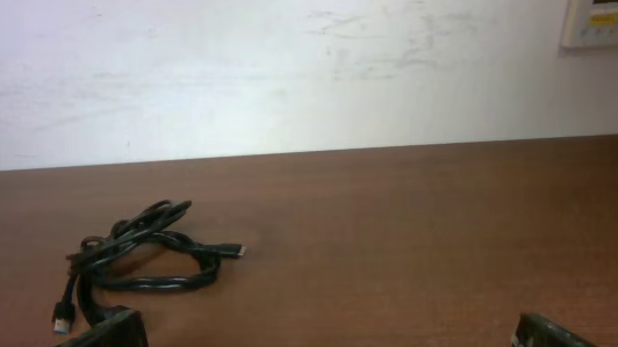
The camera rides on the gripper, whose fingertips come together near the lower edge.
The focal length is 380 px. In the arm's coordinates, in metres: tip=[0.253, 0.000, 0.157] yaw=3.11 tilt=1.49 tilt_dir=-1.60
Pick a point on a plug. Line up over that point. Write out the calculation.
Plug: pixel (64, 310)
Spot straight below the gripper: below the image
Error right in the image ≈ -0.252 m
Error up in the image ≈ 0.173 m
Image right, in the arm's axes = (cos(yaw), sin(yaw)) = (cos(3.11), sin(3.11)) = (-1.000, 0.032)
Image up, in the arm's axes = (-sin(yaw), cos(yaw)) = (-0.032, -1.000)
Move = error right · image right + error up · image up = -0.252 · (-1.000, 0.032) + 0.173 · (-0.032, -1.000) = (0.246, -0.181) m
New position = tip + move = (0.253, 0.000) + (0.246, -0.181) = (0.499, -0.181) m
Length of the move = √(0.246² + (-0.181)²) = 0.305 m
Lined up already (within 0.02 m)? 0.305 ≥ 0.02, so no
